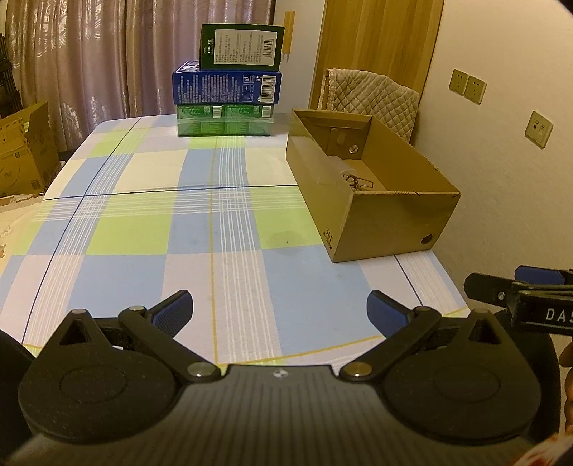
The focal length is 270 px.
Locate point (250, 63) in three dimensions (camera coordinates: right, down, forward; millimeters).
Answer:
(-77, -412, 581)

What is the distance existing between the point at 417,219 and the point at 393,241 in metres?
0.053

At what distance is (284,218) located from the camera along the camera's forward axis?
1.565ft

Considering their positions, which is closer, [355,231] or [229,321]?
[229,321]

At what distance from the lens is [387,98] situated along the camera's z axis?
86.9 cm

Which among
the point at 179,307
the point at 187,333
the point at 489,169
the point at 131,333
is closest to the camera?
the point at 131,333

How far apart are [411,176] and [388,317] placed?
1.524 ft

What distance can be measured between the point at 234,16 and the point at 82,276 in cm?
156.9

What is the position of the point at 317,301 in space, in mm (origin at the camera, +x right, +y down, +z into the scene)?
(49, 100, 352)

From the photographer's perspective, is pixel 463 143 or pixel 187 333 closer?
pixel 187 333

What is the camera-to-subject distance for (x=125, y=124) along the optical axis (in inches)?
28.80

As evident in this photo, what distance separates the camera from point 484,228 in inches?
29.23

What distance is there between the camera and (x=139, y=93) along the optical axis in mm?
1328

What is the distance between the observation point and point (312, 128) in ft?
1.954

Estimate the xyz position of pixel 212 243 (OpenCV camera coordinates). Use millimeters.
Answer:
(-108, 24, 413)

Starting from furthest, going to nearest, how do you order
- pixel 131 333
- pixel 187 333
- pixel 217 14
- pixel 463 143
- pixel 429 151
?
pixel 217 14 > pixel 429 151 > pixel 463 143 > pixel 187 333 > pixel 131 333

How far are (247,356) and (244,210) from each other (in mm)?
270

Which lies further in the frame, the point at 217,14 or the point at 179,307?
the point at 217,14

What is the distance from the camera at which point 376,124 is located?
1.926ft

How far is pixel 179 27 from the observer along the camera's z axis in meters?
1.160

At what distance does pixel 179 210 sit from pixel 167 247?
3.65 inches

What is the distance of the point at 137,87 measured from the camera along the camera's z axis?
4.229 ft

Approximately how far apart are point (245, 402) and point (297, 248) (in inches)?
14.87
